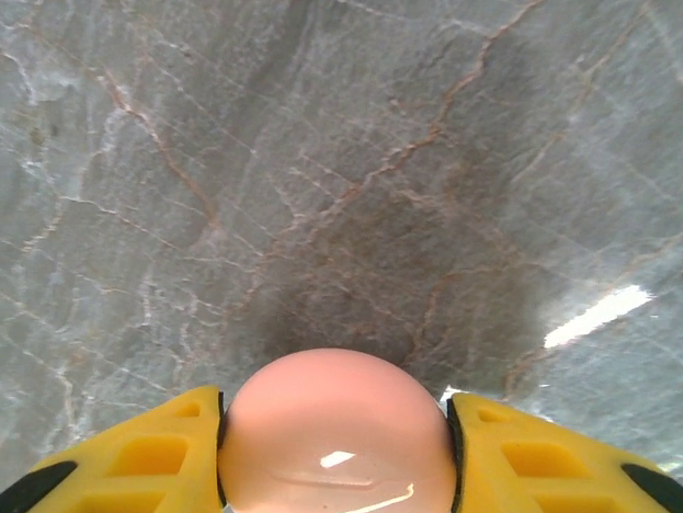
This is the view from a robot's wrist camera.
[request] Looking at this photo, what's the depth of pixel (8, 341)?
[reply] 13.2 cm.
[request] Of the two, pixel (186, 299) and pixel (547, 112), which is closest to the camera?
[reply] It's pixel (547, 112).
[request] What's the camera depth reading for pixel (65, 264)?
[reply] Approximately 11.7 cm.
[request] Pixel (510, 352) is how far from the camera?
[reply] I'd say 9.6 cm.
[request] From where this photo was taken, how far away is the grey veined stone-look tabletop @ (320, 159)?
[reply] Approximately 9.2 cm.
